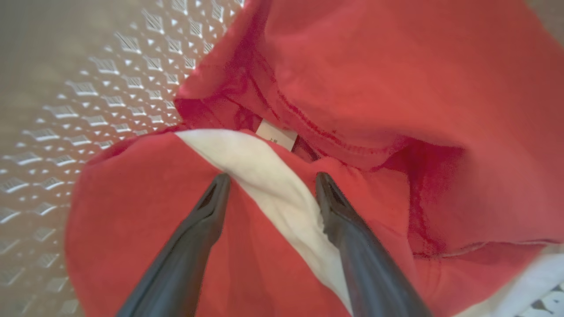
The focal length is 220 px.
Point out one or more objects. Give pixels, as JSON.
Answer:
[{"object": "small white tag", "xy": [277, 135]}]

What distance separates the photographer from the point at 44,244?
9.5cm

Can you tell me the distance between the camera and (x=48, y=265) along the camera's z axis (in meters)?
0.096

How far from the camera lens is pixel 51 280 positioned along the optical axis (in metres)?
0.096
